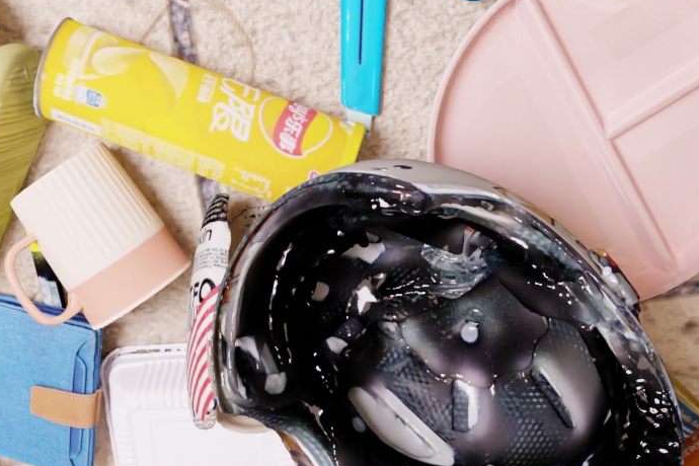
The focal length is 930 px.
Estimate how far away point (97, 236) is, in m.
0.606
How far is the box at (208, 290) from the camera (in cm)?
64.4
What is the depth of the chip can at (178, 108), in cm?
62.4
